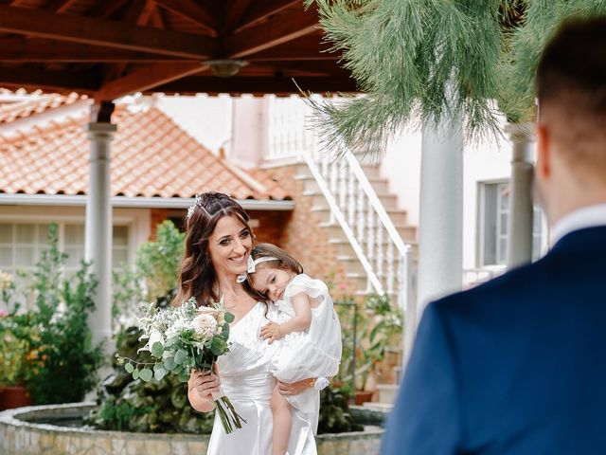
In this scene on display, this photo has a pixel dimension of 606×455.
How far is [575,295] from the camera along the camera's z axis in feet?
4.51

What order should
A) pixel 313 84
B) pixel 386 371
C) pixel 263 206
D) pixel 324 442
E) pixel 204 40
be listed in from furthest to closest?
pixel 263 206 → pixel 386 371 → pixel 313 84 → pixel 204 40 → pixel 324 442

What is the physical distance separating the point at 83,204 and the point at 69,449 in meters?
8.38

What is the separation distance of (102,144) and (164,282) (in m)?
2.59

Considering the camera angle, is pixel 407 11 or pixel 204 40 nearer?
pixel 407 11

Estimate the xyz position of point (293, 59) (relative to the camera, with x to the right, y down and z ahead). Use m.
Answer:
(-0.08, -1.41, 10.01)

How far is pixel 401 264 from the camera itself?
14523mm

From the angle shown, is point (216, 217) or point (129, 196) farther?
point (129, 196)

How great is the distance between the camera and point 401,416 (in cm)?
141

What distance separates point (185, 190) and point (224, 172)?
1.19m

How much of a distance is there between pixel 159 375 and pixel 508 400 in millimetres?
3328

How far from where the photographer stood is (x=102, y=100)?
1206 cm

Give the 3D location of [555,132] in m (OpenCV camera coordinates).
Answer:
(0.30, -0.11, 1.40)

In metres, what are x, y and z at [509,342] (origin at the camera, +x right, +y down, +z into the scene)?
(0.23, 0.13, 1.36)

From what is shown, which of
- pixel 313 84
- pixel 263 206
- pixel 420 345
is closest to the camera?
pixel 420 345

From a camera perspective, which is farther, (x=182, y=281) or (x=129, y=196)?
(x=129, y=196)

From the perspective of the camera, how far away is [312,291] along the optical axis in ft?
17.0

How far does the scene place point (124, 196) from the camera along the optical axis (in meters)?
16.0

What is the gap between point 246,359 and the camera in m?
4.84

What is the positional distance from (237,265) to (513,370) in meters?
3.55

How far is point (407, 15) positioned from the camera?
3.81 metres

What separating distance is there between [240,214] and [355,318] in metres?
7.16

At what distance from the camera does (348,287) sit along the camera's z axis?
1538 cm
